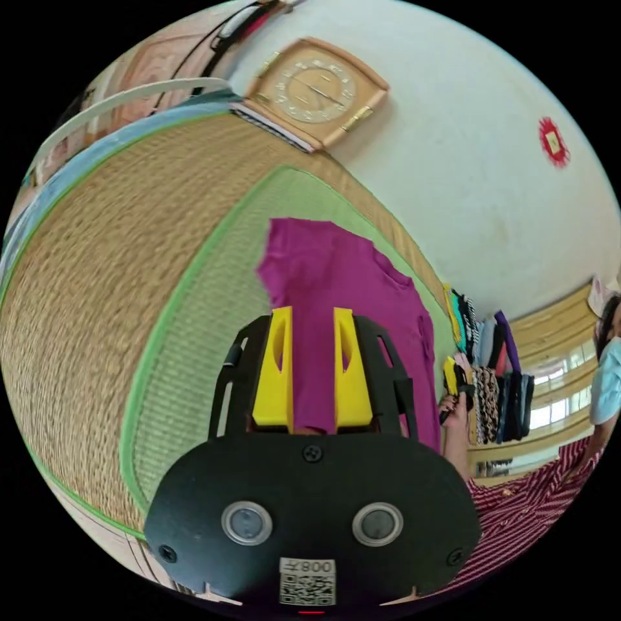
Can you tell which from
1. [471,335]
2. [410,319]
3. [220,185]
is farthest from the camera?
[471,335]

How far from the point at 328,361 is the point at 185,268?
0.269m

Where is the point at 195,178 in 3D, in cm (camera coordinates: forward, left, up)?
(25.4, 23.4, 27.4)

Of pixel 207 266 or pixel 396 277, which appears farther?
pixel 396 277

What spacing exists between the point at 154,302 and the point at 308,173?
22.87 inches

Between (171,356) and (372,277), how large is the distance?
0.488 metres

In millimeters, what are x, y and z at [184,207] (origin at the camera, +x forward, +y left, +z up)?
(232, 220, 186)

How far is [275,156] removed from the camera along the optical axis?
0.423 meters

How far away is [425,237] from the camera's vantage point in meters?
0.904

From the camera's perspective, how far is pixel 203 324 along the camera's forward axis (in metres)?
0.214

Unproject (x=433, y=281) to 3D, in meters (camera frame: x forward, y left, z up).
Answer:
(0.989, -0.751, 0.226)

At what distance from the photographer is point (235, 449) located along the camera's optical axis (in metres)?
0.047

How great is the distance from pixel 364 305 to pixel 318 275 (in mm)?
146

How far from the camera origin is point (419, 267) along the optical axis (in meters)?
0.860

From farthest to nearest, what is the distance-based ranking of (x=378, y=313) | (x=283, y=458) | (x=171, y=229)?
(x=378, y=313)
(x=171, y=229)
(x=283, y=458)

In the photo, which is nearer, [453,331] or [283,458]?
[283,458]

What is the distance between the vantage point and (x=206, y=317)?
21.8 centimetres

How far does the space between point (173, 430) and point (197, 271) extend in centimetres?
20.9

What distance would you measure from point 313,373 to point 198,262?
24.3cm

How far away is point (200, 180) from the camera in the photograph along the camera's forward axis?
261mm

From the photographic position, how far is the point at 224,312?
9.31 inches

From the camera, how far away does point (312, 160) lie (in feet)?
1.795

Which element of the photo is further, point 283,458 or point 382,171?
point 382,171
